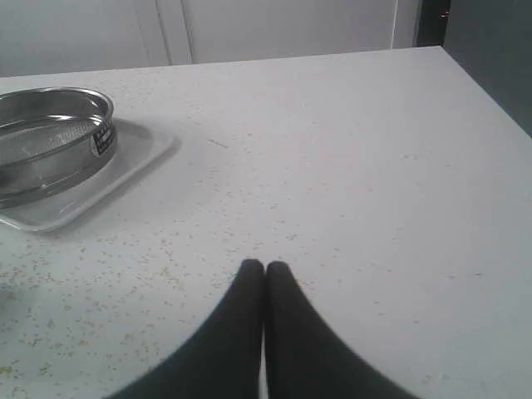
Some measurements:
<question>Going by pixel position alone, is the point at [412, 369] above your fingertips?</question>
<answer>No.</answer>
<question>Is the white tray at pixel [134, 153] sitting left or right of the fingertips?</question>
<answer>Left.</answer>
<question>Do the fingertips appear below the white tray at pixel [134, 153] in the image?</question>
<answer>Yes.</answer>
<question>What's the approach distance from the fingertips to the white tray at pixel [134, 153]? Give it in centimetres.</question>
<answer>Approx. 37.1 centimeters.</answer>
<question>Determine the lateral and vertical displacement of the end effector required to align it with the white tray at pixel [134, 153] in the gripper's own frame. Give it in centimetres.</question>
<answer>Left 15.1 centimeters, then down 6.7 centimeters.</answer>
